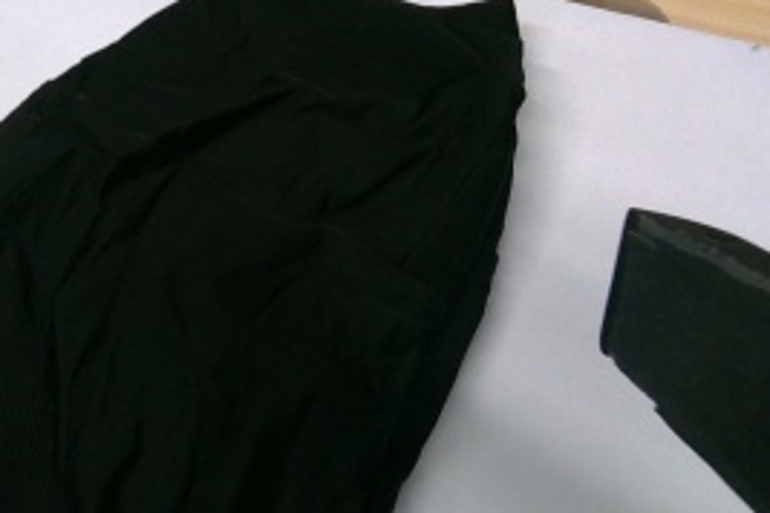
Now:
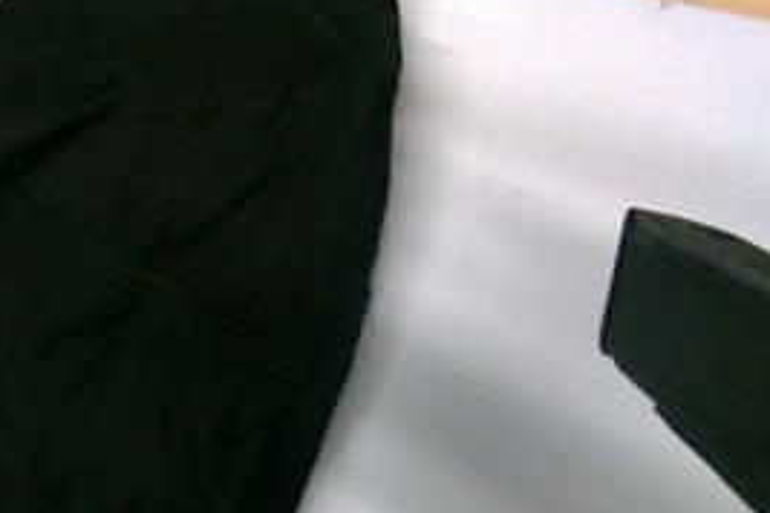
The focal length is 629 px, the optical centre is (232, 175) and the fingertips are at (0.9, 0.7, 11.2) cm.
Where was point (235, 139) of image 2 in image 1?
[386, 129]
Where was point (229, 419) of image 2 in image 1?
[391, 337]
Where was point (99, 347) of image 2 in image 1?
[275, 281]
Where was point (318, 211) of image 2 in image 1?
[461, 187]
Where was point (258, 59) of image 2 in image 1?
[402, 68]
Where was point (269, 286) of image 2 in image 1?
[422, 240]
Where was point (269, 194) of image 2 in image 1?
[418, 172]
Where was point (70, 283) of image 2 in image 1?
[245, 233]
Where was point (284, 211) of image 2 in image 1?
[431, 185]
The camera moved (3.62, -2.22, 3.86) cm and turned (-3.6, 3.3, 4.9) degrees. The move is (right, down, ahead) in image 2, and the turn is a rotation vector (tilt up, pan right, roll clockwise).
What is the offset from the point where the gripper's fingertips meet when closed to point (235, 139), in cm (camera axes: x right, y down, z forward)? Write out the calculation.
Same point in image 1: (386, 129)
Lens distortion: small
With the camera's turn undone = (386, 129) rotated by (3.6, -3.3, -4.9) degrees = (343, 78)
Disparity in x = 343 − 235 = 108 px
Pixels from centre = 343 − 232 = 111 px
Depth = (focal length × move right − pixels from centre × move ahead) / disparity = (629 × 3.62 − 111 × 3.86) / 108 = (2276.98 − 428.46) / 108 = 1848.52 / 108 = 17.1 cm
Right of the camera = (x − centre x) × depth / focal length = (235 − 232) × 17.1 / 629 = 0.1 cm
Down from the camera = (y − centre y) × depth / focal length = (139 − 175) × 17.1 / 629 = -1.0 cm
From the fingertips = (right, down, depth) − fingertips = (0.1, -1.0, 17.1) − (0.9, 0.7, 11.2) = (-0.8, -1.7, 5.9) cm
Is that point where the fingertips would close? no
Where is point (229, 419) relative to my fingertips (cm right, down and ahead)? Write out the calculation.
Same point in image 1: (391, 337)
Lens distortion: small
With the camera's turn undone = (391, 337) rotated by (3.6, -3.3, -4.9) degrees = (362, 281)
Disparity in y = 281 − 419 = -138 px
Pixels from centre = 281 − 175 = 106 px
Depth = (focal length × move down − pixels from centre × move ahead) / disparity = (629 × (-2.22) − 106 × 3.86) / (-138) = (-1396.38 − 409.16) / (-138) = -1805.54 / (-138) = 13.1 cm
Right of the camera = (x − centre x) × depth / focal length = (229 − 232) × 13.1 / 629 = -0.1 cm
Down from the camera = (y − centre y) × depth / focal length = (419 − 175) × 13.1 / 629 = 5.1 cm
From the fingertips = (right, down, depth) − fingertips = (-0.1, 5.1, 13.1) − (0.9, 0.7, 11.2) = (-1.0, 4.4, 1.9) cm
Is that point where the fingertips would close? no
